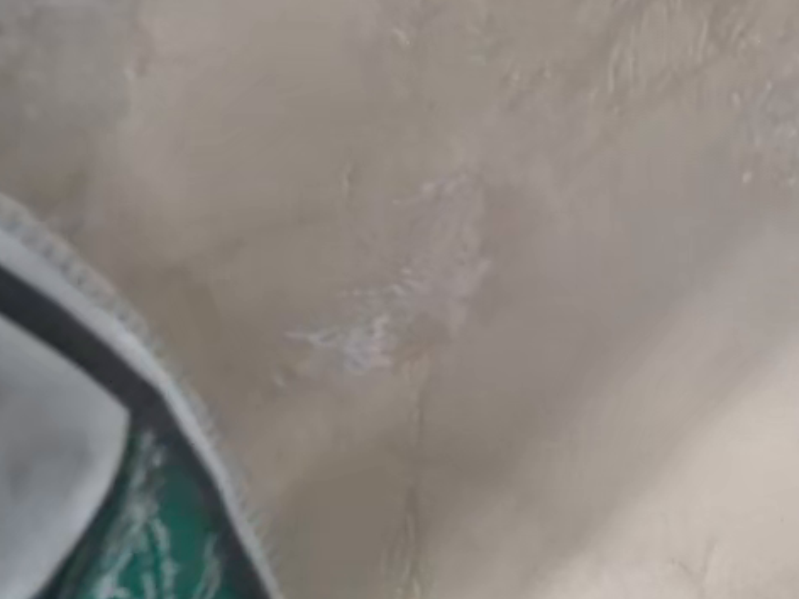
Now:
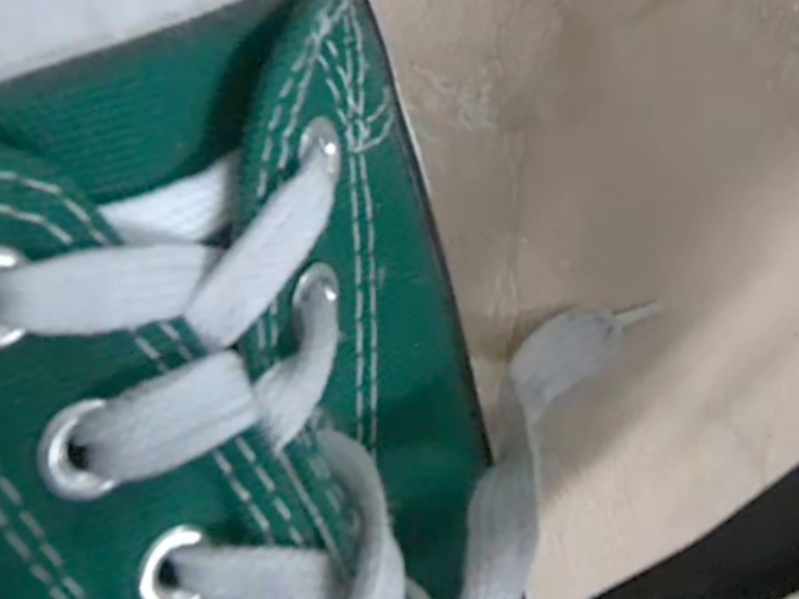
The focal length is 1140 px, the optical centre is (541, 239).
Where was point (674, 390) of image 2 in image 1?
[616, 543]
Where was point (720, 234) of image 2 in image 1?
[682, 361]
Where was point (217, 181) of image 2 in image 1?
out of view
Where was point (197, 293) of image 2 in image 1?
out of view
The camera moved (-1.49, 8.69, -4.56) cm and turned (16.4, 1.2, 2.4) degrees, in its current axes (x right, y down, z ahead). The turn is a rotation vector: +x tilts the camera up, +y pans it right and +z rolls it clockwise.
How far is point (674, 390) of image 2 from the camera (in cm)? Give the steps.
Same point in image 1: (616, 543)
Lens distortion: small, but non-square pixels can throw off triangulation
Estimated depth ≈ 24.7 cm
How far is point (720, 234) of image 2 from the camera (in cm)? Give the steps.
Same point in image 1: (682, 361)
Lens distortion: small
Corrected for the turn = (682, 361) rotated by (-16.4, -1.2, -2.4) degrees = (680, 704)
Disparity in y = 704 − 234 = 470 px
Pixels from centre = 704 − 239 = 465 px
Depth = (focal length × move down − pixels from centre × move ahead) / disparity = (1140 × 8.69 − 465 × (-4.56)) / 470 = (9906.6 − (-2120.4)) / 470 = 12027 / 470 = 25.6 cm
